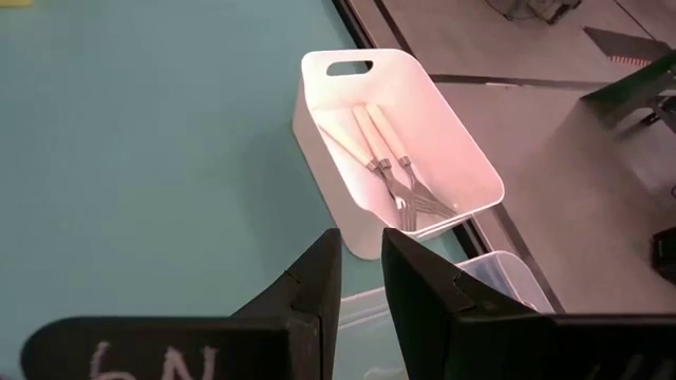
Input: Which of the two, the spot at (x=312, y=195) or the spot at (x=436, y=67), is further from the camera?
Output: The spot at (x=436, y=67) is the more distant one.
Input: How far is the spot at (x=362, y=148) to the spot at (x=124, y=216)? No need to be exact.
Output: ~9 inches
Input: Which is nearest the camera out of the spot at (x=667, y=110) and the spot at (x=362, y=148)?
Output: The spot at (x=362, y=148).
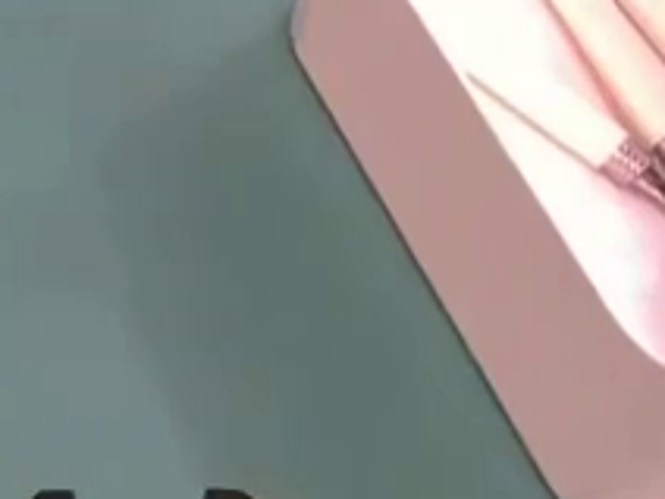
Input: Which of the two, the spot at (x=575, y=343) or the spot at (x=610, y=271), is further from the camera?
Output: The spot at (x=610, y=271) is the more distant one.
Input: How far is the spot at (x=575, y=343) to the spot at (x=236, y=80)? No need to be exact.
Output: ~5 inches
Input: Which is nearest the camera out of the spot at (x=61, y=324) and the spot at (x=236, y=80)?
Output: The spot at (x=61, y=324).
